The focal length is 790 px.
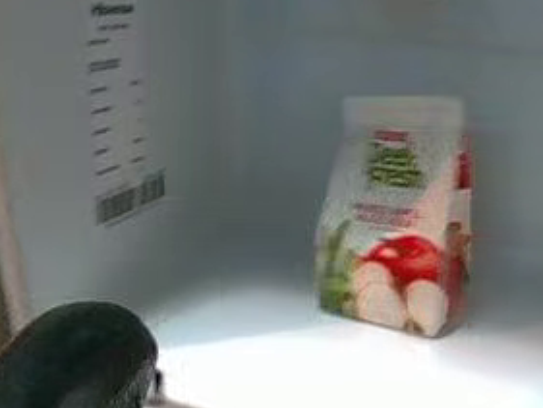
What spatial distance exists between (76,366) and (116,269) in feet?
1.189

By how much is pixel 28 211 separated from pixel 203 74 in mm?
150

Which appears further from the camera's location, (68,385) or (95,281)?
(95,281)

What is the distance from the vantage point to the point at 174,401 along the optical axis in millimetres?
356

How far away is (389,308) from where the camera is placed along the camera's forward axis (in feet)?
1.302

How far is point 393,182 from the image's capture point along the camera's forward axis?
1.305 feet

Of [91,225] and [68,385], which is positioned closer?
[68,385]

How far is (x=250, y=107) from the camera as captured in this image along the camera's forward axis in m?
0.492

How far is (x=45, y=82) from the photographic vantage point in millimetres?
374

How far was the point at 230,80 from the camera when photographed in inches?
19.28

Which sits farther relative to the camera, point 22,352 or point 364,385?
point 364,385

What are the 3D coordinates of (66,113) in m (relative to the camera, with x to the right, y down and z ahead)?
(-0.097, -0.042, 0.390)

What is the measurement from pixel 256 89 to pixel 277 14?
0.047 meters

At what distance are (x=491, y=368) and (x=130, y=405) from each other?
30.6cm

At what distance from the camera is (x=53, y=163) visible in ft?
1.271

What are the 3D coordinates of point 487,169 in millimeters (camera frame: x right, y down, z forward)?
(121, -19, 434)

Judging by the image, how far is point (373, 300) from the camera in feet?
1.314

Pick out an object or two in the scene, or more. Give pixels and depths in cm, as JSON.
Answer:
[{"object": "carton", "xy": [399, 215], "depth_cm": 39.3}]
